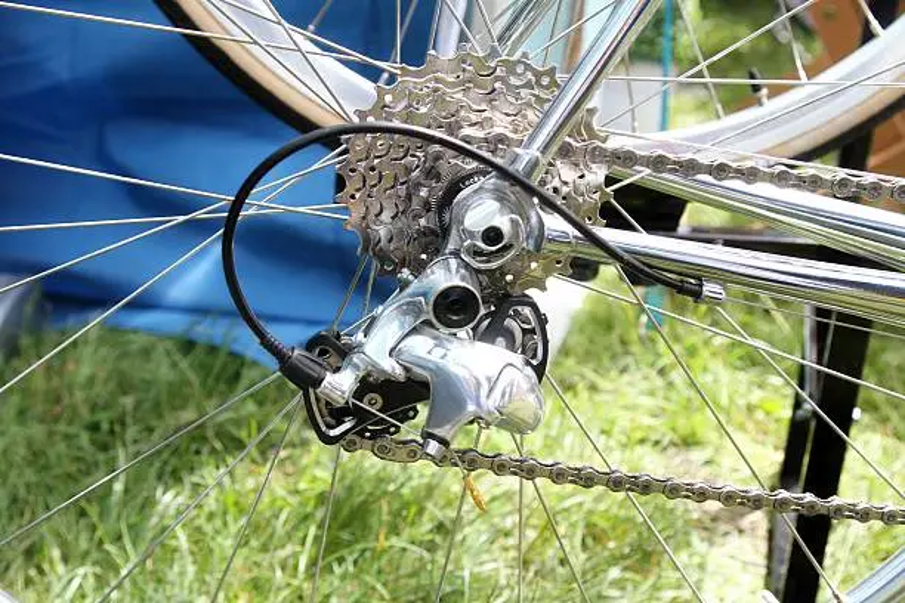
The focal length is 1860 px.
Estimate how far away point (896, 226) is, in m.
0.80
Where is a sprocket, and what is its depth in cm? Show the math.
Location: (429, 172)
Edge pixels: (346, 204), (592, 110)
Size in the image = √((592 - 346)² + (204 - 110)²) = 263 px
Actual size ≈ 11.7 cm
Depth = focal length · actual size / size in the image = 1860 · 11.7 / 263 = 82.7 cm
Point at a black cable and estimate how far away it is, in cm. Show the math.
Location: (435, 139)
Edge pixels: (226, 223), (697, 281)
Size in the image = √((697 - 226)² + (281 - 223)²) = 475 px
Actual size ≈ 19.8 cm
Depth = focal length · actual size / size in the image = 1860 · 19.8 / 475 = 77.5 cm
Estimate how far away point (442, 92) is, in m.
0.82
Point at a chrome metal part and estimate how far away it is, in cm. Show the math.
Location: (401, 325)
Edge pixels: (326, 398), (466, 265)
Size in the image = √((466 - 326)² + (398 - 265)²) = 193 px
Actual size ≈ 8.1 cm
Depth = focal length · actual size / size in the image = 1860 · 8.1 / 193 = 78.1 cm
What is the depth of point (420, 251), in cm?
83.4
